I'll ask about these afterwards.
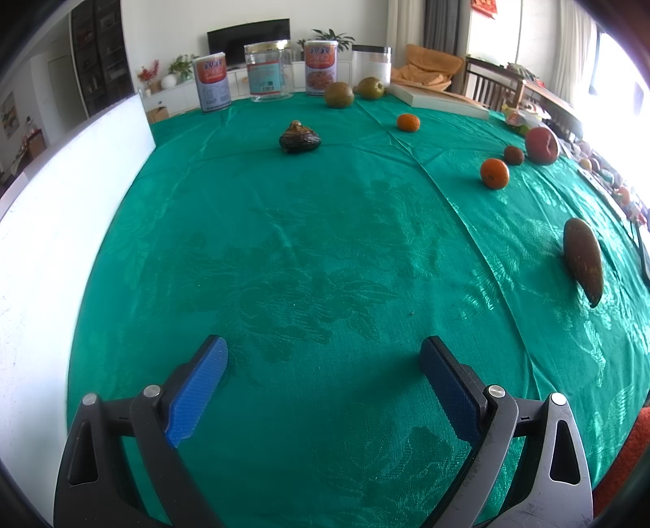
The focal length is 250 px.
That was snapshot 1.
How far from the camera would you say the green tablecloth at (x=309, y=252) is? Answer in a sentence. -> The green tablecloth at (x=309, y=252) lies at roughly 15.4 cm from the camera.
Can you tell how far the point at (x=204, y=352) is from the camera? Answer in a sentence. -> From the look of it, the point at (x=204, y=352) is 9.4 cm from the camera.
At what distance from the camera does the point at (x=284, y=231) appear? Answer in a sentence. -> The point at (x=284, y=231) sits 16.6 cm from the camera.
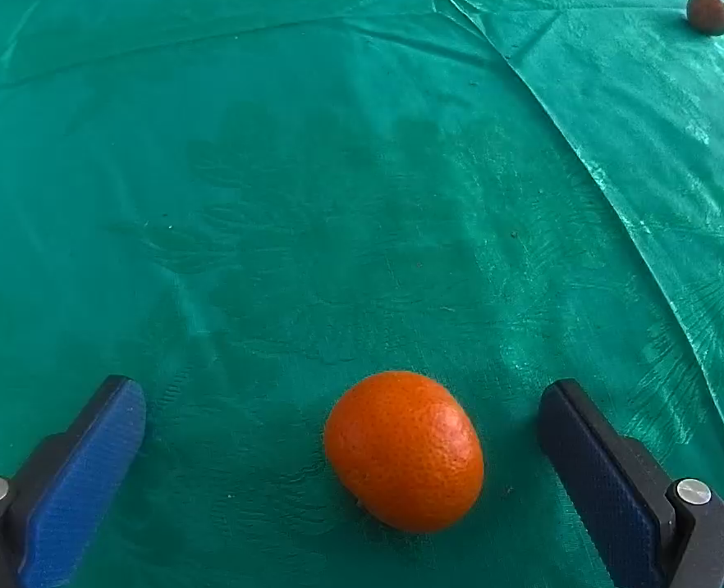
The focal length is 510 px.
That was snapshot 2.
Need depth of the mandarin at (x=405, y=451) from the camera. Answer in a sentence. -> From the viewpoint of this photo, the mandarin at (x=405, y=451) is 8.8 cm away.
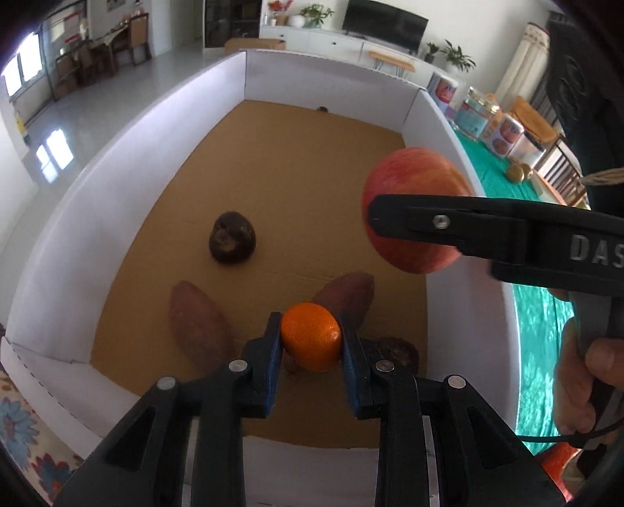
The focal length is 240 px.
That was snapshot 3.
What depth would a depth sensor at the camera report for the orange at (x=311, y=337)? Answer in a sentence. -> The orange at (x=311, y=337) has a depth from the camera of 9.8 cm.
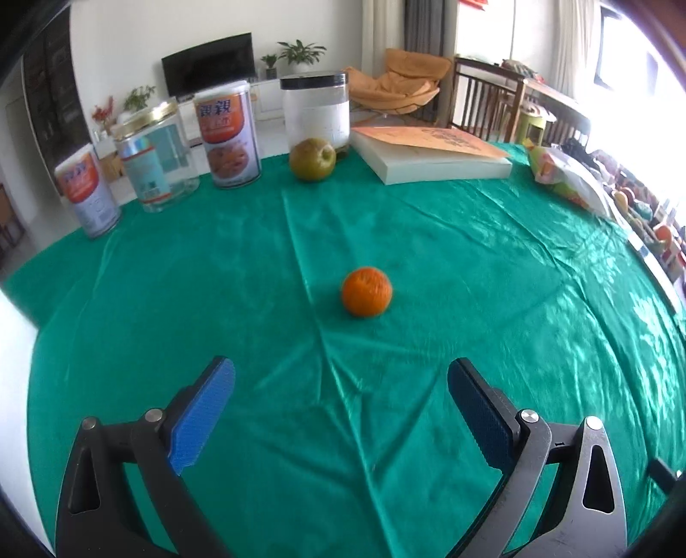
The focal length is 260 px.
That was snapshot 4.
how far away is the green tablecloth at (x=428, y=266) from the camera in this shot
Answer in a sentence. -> The camera's distance to the green tablecloth at (x=428, y=266) comes out to 19.7 cm.
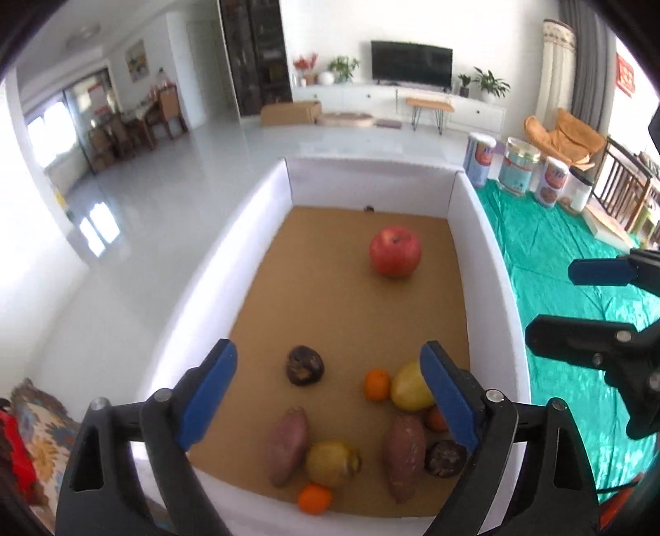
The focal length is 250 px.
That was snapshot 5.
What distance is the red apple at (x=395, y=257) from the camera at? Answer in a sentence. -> The depth at the red apple at (x=395, y=257) is 30.0 cm.
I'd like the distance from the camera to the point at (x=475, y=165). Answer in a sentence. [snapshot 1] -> The distance between the lens and the point at (x=475, y=165) is 24.0 cm.
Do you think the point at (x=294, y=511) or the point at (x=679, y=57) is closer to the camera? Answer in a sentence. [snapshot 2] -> In the depth comparison of the point at (x=294, y=511) and the point at (x=679, y=57), the closer one is the point at (x=294, y=511).
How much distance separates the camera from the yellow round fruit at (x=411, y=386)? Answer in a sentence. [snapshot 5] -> Relative to the camera, the yellow round fruit at (x=411, y=386) sits at a depth of 20.3 cm.
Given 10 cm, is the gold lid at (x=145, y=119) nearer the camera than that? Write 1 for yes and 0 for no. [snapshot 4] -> 0
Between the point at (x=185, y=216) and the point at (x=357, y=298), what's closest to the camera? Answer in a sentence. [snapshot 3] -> Looking at the point at (x=185, y=216) and the point at (x=357, y=298), what sits nearer the lens is the point at (x=357, y=298).
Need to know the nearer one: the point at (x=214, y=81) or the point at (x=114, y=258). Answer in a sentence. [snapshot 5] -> Between the point at (x=214, y=81) and the point at (x=114, y=258), the lens is nearest to the point at (x=114, y=258).
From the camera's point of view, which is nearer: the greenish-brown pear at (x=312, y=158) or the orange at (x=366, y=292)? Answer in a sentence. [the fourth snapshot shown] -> Comparing how far the greenish-brown pear at (x=312, y=158) and the orange at (x=366, y=292) are from the camera, the nearer is the orange.
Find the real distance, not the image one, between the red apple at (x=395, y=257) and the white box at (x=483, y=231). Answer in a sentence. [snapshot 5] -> The distance separating the red apple at (x=395, y=257) and the white box at (x=483, y=231) is roughly 11.3 cm.
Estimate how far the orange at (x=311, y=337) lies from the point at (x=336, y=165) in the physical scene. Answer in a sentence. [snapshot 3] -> Going straight from the point at (x=336, y=165) to the orange at (x=311, y=337) covers 23.6 cm.
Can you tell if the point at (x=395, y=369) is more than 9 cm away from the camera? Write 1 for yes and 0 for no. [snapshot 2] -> 1
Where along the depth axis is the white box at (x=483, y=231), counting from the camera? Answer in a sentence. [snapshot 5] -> The distance between the lens and the white box at (x=483, y=231) is 25.1 cm.
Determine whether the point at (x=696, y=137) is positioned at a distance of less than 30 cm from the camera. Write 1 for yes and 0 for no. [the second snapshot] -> 1
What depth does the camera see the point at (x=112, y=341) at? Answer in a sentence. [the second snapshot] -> From where the picture was taken, the point at (x=112, y=341) is about 12.3 cm away.
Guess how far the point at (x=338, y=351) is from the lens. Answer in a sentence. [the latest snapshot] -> Seen from the camera, the point at (x=338, y=351) lies at a depth of 27.3 cm.
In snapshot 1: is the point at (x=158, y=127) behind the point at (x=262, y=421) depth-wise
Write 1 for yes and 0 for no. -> 1
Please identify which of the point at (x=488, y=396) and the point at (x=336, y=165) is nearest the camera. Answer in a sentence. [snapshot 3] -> Of the point at (x=488, y=396) and the point at (x=336, y=165), the one in front from the camera's view is the point at (x=488, y=396).
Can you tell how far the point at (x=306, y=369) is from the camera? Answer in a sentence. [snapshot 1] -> Seen from the camera, the point at (x=306, y=369) lies at a depth of 11.0 cm.
